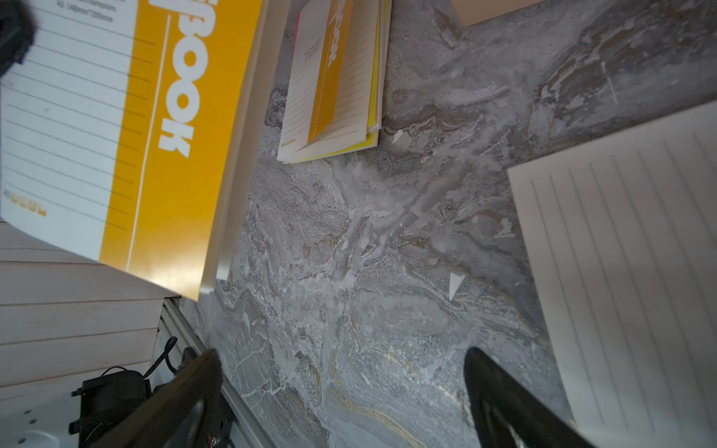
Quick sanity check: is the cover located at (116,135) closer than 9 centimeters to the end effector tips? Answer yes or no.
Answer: No.
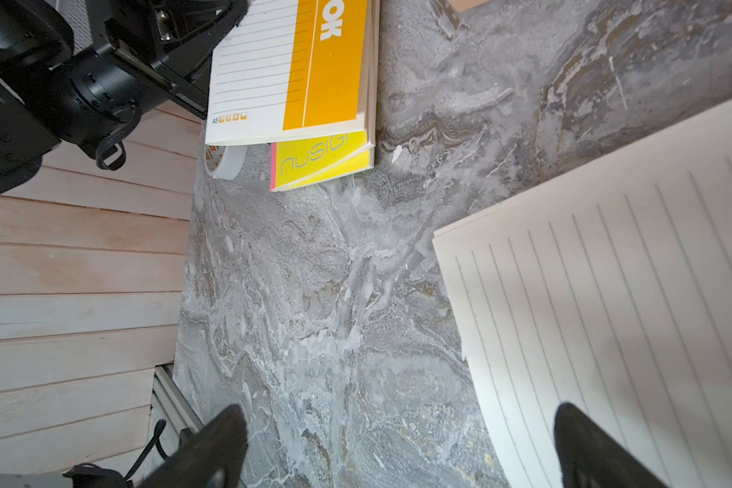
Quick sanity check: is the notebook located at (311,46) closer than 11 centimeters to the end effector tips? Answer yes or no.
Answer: No.
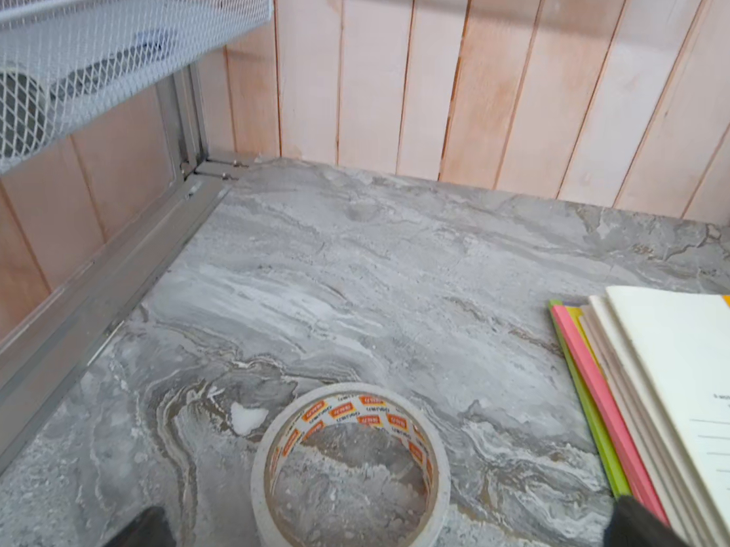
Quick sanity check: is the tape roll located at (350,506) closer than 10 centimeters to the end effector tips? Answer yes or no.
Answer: No.
